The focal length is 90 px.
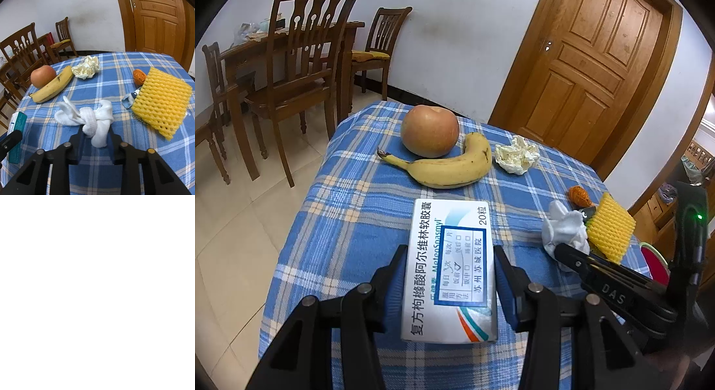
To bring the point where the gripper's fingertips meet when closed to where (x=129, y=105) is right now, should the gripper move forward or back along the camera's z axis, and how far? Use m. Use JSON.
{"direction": "forward", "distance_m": 0.019}

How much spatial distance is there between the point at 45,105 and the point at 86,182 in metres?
0.177

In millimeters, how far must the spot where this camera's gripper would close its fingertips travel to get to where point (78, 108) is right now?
56

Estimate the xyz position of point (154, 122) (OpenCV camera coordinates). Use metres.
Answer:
(0.074, 0.031, 0.100)

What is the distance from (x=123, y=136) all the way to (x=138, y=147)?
28 millimetres

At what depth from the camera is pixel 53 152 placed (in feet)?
0.216

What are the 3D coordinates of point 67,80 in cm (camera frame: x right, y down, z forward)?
(-7.0, -4.0, 21.1)

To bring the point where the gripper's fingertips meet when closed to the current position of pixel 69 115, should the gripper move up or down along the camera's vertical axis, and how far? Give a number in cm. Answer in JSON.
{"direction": "up", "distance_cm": 2.5}

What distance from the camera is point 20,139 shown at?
0.090m

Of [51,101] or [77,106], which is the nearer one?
[77,106]

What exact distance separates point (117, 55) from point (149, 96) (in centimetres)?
22.4

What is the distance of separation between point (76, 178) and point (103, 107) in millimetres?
108

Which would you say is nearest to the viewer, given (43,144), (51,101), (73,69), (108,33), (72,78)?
(43,144)

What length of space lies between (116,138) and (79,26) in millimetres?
1737

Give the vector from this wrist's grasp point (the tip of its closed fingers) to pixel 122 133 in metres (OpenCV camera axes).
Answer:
(0.039, 0.006, -0.005)

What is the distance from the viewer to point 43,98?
0.182 m

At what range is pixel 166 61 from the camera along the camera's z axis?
0.772 feet

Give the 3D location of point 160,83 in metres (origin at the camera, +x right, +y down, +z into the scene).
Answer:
(0.084, -0.021, 0.102)

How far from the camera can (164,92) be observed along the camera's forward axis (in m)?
0.098

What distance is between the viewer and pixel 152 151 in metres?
0.062

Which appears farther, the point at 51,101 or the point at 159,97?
the point at 51,101

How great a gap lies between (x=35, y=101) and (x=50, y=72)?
8.4 cm

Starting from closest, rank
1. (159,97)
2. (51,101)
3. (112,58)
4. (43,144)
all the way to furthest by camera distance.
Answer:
(159,97), (43,144), (51,101), (112,58)

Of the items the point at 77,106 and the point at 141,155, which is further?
the point at 77,106

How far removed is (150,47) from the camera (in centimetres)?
109.0

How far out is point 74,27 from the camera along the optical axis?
4.149 ft

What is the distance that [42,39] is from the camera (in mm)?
846
